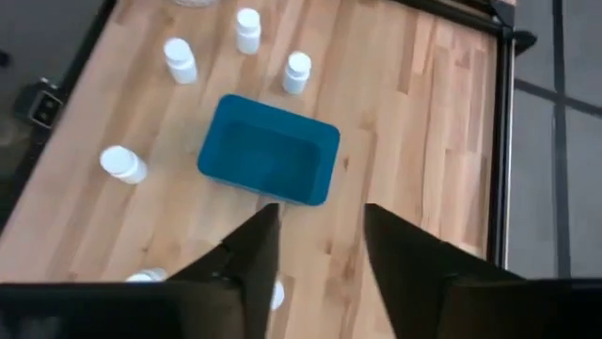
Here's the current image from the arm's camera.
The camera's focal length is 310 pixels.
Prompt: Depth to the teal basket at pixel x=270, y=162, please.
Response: 49.7 cm

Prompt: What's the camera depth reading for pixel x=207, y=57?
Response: 52.5 cm

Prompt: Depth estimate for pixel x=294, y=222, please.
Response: 48.3 cm

